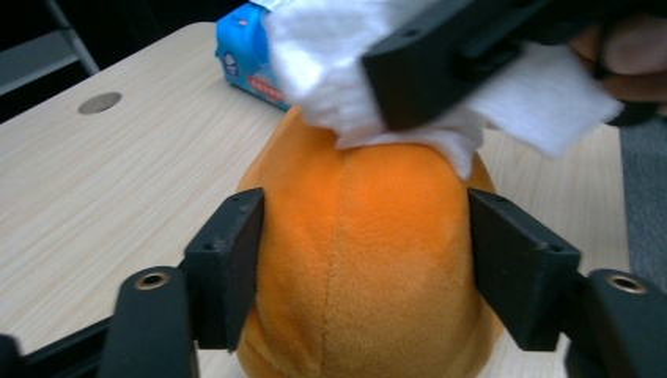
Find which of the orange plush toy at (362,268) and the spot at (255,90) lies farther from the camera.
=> The more distant is the spot at (255,90).
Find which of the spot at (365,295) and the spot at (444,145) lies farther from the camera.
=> The more distant is the spot at (444,145).
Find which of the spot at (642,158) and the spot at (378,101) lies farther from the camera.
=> The more distant is the spot at (642,158).
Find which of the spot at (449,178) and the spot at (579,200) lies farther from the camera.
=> The more distant is the spot at (579,200).
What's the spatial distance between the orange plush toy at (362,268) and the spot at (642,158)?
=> Somewhere around 1375 mm.
